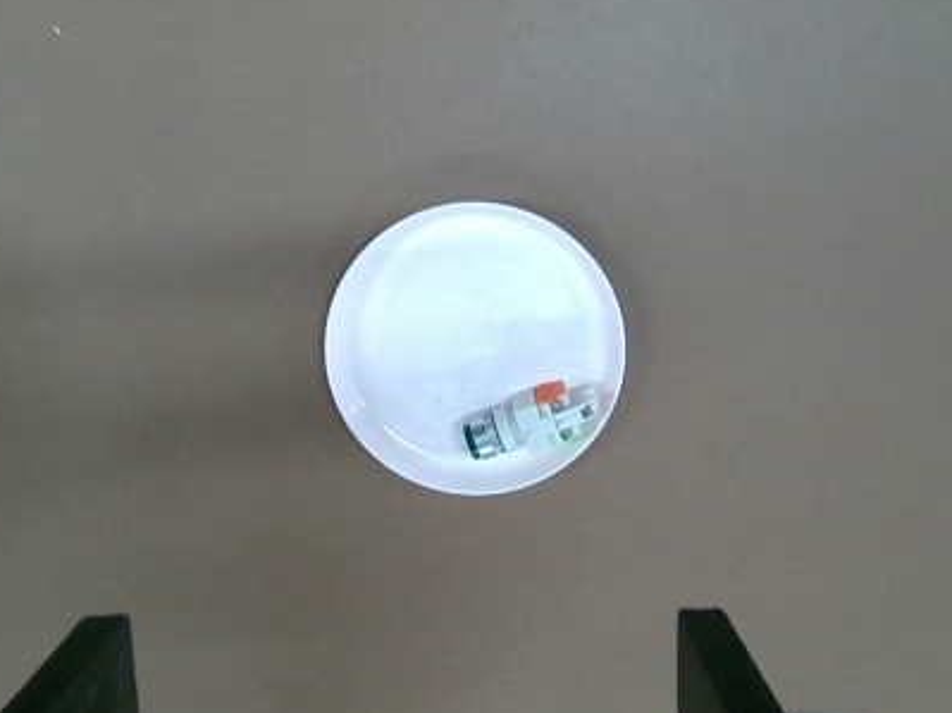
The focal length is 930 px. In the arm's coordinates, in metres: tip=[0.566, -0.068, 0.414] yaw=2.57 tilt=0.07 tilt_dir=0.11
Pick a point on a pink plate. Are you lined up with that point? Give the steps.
Pink plate: pixel (461, 313)
Spot straight below the gripper: (480, 280)
Offset right in the picture: about -0.012 m
Offset up in the picture: about -0.021 m
Picture right, in the arm's axes = (cos(yaw), sin(yaw)) = (cos(2.57), sin(2.57)) = (-0.841, 0.541)
Picture up, in the arm's axes = (-sin(yaw), cos(yaw)) = (-0.541, -0.841)
Move = offset right * picture right + offset up * picture up = -0.012 * (-0.841, 0.541) + (-0.021) * (-0.541, -0.841) = (0.021, 0.011) m
New position = tip + move = (0.566, -0.068) + (0.021, 0.011) = (0.587, -0.057) m
Distance to move = sqrt(0.021^2 + 0.011^2) = 0.024 m
Lined up (within 0.02 m)? 0.024 >= 0.02, so no
